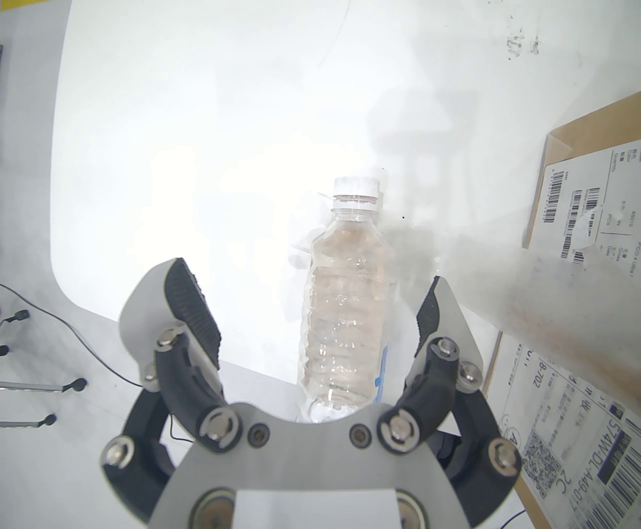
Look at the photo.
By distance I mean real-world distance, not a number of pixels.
- how far between point (409, 294) and point (306, 86)
- 0.183 m
- Let me know the depth of point (306, 86).
- 0.179 m
- Camera-wise, point (140, 238) or point (271, 66), which is closer?
- point (271, 66)
- Does point (409, 294) fall at a range of less than 0.4 m from the camera?
- yes
